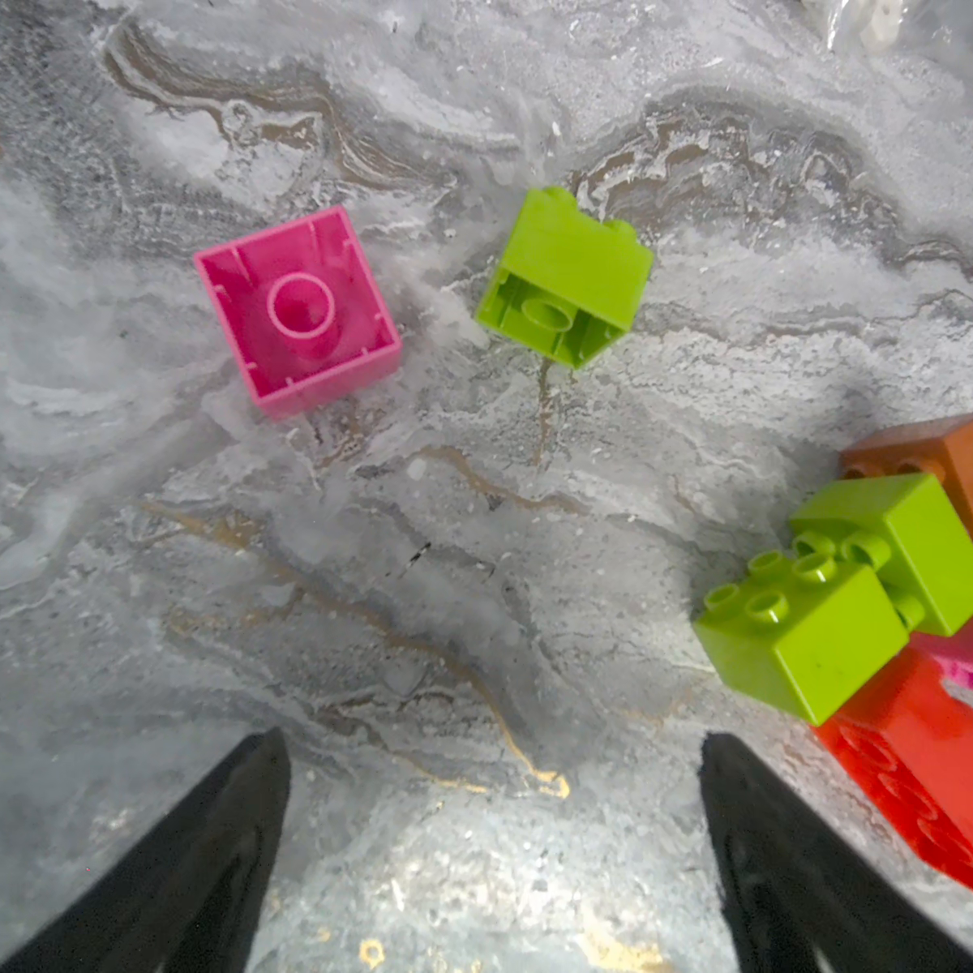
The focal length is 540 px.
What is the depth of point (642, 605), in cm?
14.5
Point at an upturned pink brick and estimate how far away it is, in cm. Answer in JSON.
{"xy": [302, 310], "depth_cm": 12.0}
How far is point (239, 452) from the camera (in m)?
0.128
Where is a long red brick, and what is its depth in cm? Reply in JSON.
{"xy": [949, 800], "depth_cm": 12.2}
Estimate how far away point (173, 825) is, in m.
0.070
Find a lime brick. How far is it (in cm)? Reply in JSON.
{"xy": [566, 278], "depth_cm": 11.6}
